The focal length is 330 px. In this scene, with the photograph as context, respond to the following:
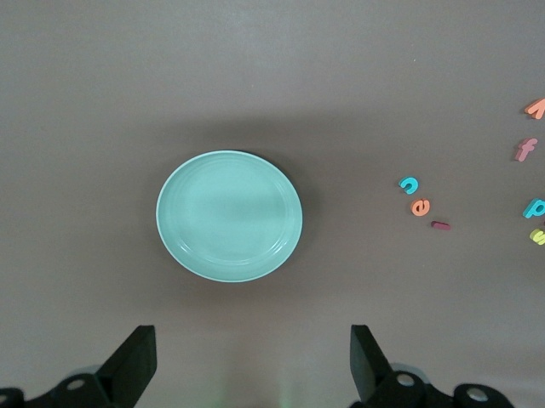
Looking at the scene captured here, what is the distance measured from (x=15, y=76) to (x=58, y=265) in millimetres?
264

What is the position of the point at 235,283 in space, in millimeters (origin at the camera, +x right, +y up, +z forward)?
(-62, -119, 516)

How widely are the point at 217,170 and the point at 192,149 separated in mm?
42

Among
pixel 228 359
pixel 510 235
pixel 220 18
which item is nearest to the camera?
pixel 220 18

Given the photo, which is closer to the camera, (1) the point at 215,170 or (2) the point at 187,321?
(1) the point at 215,170

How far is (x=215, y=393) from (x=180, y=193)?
0.400m

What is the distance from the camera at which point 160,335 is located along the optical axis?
549 millimetres

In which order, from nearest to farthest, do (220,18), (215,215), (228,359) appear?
(220,18) → (215,215) → (228,359)

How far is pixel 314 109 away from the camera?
42.1cm

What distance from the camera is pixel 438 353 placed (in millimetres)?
594

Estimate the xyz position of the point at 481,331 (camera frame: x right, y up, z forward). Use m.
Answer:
(0.365, -0.220, 0.578)

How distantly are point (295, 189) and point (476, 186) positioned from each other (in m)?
0.263

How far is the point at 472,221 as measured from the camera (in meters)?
0.494

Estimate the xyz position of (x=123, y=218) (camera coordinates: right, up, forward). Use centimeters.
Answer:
(-21.4, -1.6, 46.6)

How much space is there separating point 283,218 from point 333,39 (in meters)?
0.235

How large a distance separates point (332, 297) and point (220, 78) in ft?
1.205

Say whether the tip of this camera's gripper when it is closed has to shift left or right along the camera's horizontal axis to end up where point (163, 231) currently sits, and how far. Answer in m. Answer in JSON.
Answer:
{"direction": "left", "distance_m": 0.143}

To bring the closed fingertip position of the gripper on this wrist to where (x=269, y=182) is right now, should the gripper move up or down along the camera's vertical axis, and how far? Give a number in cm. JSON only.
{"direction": "up", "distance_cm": 9.7}

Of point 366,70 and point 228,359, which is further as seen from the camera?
point 228,359

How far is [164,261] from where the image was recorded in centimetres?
49.5

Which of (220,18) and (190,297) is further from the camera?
(190,297)

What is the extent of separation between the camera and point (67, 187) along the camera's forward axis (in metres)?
0.445

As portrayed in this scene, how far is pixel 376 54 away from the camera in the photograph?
1.309 feet

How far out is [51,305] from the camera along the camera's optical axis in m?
0.517

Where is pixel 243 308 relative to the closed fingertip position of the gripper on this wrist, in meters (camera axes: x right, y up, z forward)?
(-0.040, -0.103, 0.371)

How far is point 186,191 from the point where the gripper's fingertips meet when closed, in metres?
0.314

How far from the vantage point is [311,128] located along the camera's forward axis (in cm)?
43.0
